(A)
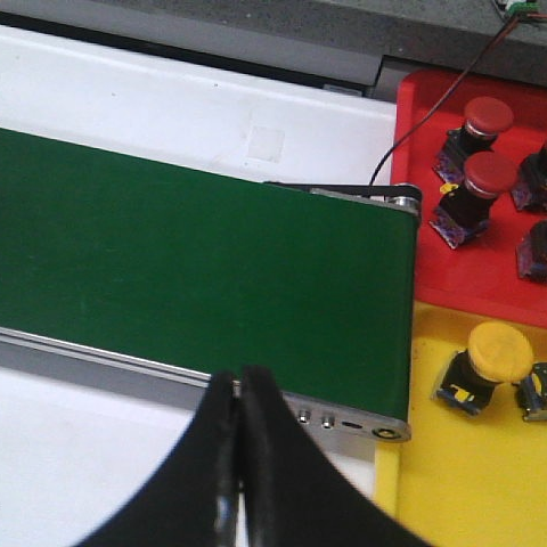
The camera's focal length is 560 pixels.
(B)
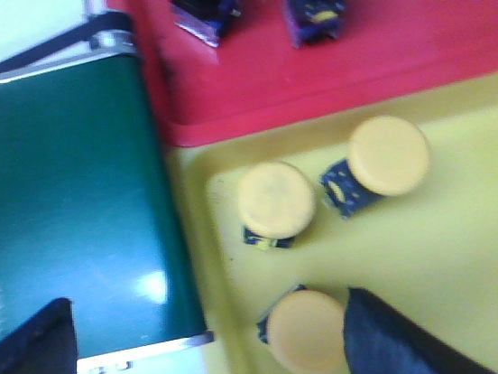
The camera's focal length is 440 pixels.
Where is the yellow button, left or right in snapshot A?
right
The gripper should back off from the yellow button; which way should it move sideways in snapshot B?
left
